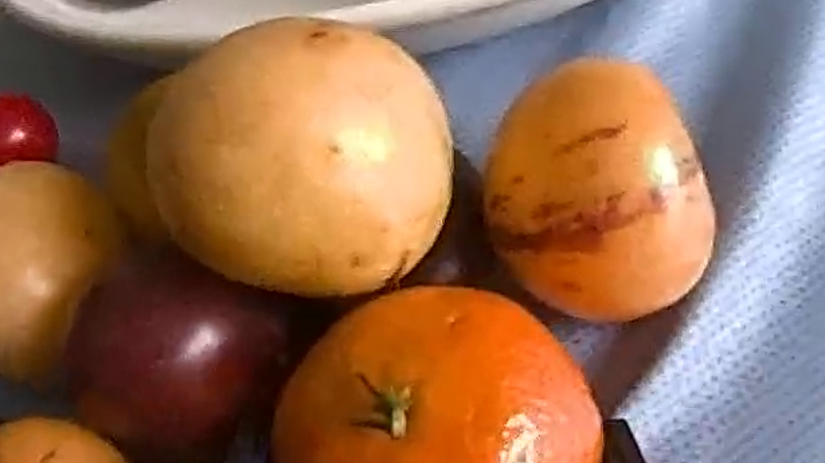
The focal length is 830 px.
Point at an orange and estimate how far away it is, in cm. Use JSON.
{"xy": [433, 431], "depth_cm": 9.8}
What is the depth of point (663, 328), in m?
0.139
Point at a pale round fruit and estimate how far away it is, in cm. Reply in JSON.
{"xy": [298, 146], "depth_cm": 10.8}
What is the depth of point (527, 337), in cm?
10.8
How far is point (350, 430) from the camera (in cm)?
10.1
